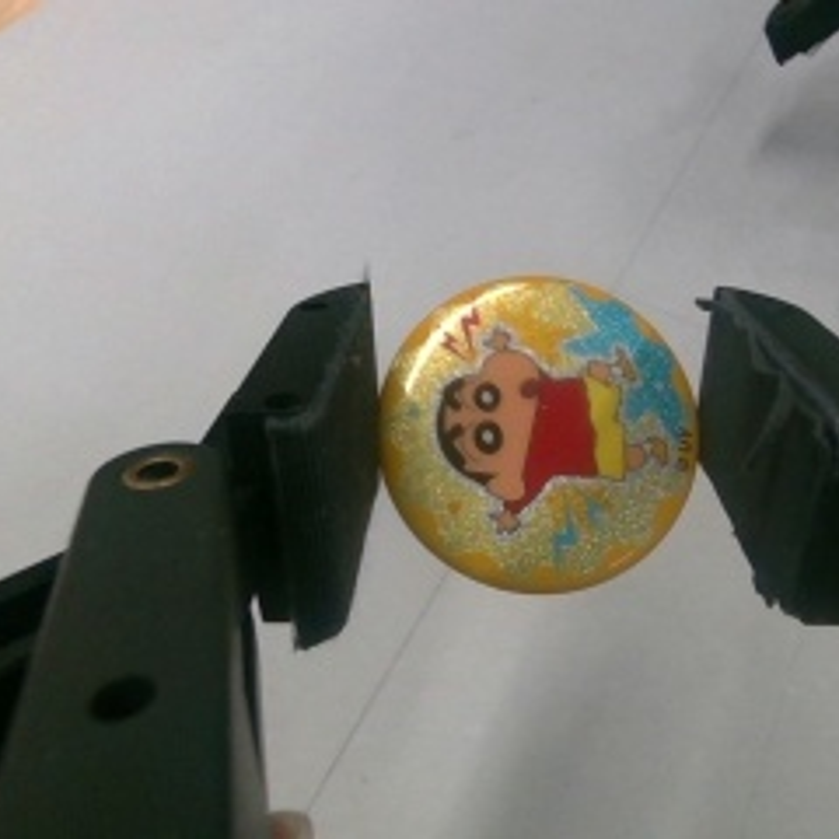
[request] width of the round badge? Round it. Write numbers in words.
[reply] Four centimetres
[request] What depth does the camera see the round badge at? Round it. Write numbers in words.
[reply] Nine centimetres
